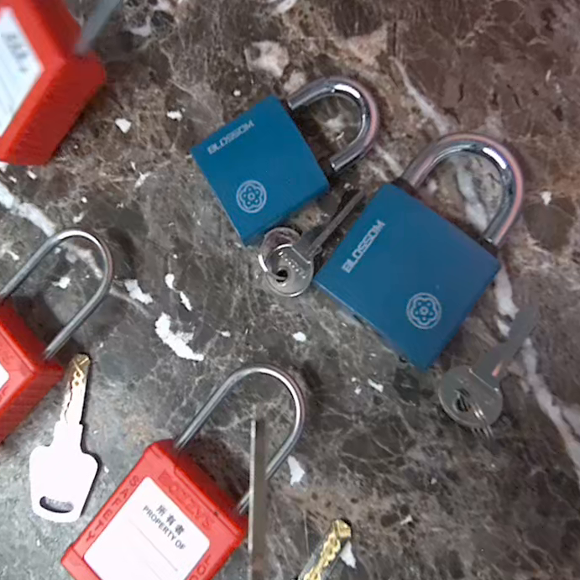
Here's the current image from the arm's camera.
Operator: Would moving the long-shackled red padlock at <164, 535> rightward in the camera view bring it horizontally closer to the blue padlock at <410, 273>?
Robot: yes
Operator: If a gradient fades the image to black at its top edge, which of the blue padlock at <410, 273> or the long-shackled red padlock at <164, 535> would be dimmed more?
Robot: the blue padlock
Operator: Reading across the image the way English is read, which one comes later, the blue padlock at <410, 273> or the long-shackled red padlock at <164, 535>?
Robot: the blue padlock
